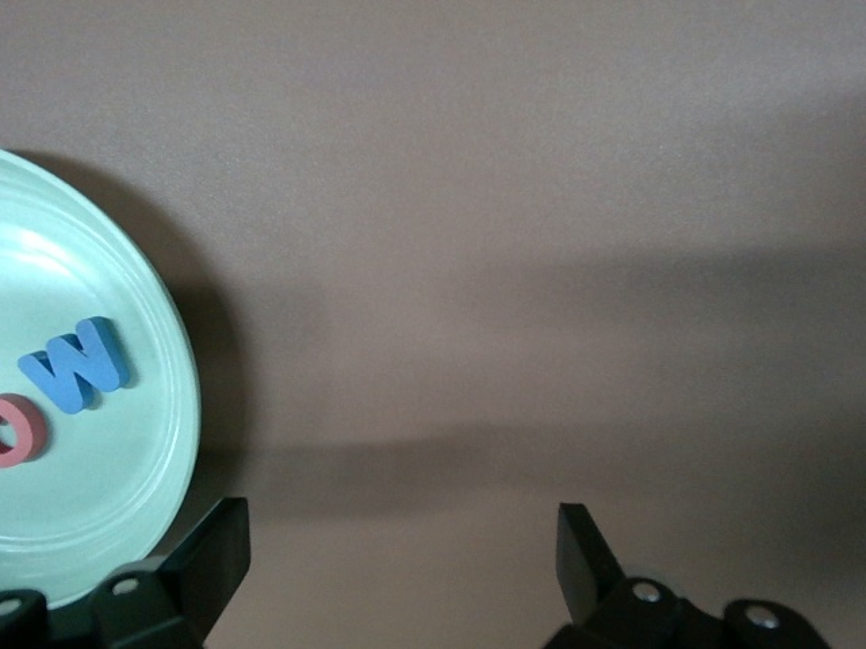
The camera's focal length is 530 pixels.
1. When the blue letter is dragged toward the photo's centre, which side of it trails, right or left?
left
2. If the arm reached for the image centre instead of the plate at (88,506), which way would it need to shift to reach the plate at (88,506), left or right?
left
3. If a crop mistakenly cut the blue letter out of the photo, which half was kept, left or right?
right
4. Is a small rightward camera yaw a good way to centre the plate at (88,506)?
no
